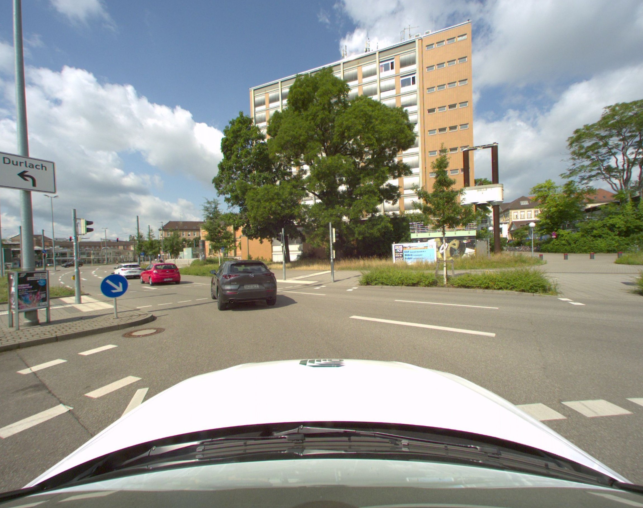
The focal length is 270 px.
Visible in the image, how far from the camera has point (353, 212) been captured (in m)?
24.7

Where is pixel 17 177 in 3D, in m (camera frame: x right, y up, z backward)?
(-6.78, 1.68, -5.95)

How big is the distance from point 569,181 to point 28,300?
160 feet

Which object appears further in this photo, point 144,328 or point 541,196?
point 541,196

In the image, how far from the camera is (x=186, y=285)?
1689cm

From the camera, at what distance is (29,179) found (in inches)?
241

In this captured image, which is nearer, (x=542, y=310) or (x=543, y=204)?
(x=542, y=310)

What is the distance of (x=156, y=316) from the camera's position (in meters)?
7.49

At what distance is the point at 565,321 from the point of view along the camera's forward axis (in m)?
5.97

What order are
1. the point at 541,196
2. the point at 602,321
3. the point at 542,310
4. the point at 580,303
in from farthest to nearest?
the point at 541,196, the point at 580,303, the point at 542,310, the point at 602,321

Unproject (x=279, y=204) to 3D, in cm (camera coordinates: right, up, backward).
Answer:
(-371, 429, -2365)

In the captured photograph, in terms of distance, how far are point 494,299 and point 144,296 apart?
1392cm

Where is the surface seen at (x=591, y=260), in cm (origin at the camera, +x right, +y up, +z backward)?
(1951, -47, -1983)

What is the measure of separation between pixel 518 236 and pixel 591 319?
60289 millimetres

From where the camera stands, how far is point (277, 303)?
830 centimetres

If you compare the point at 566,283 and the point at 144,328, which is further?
the point at 566,283

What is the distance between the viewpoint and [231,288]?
24.6 feet

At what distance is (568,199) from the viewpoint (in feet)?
122

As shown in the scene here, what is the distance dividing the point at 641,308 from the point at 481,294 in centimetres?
382

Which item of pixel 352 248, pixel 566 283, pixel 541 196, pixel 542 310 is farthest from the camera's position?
pixel 541 196

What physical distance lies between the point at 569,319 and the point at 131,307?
1173cm

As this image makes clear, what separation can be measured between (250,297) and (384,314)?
373 centimetres

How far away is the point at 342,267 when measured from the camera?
23360mm
